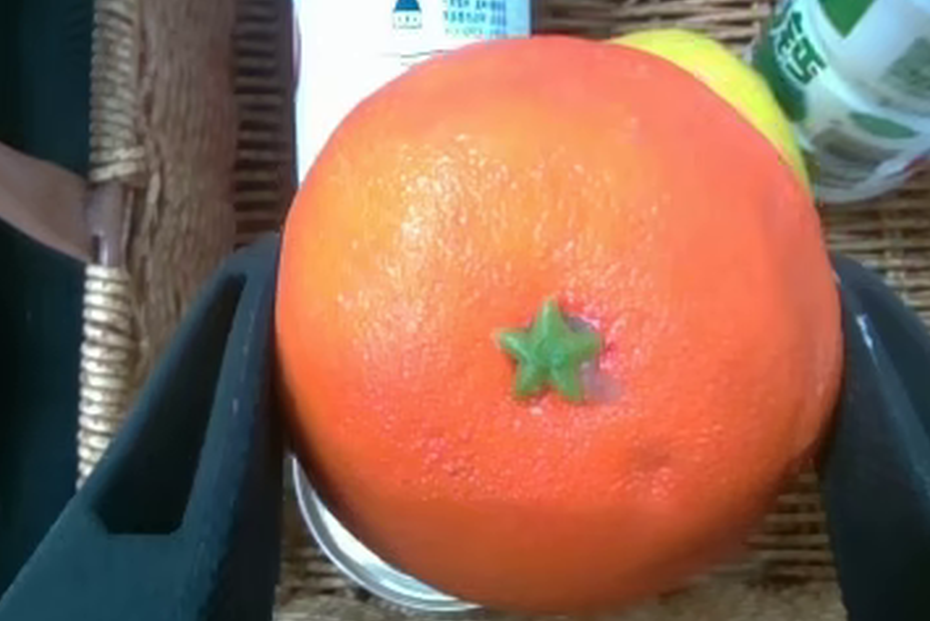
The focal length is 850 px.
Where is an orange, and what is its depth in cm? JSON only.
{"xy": [556, 302], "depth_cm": 9.0}
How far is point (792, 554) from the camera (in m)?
0.214
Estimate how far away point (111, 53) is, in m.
0.171
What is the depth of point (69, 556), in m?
0.079
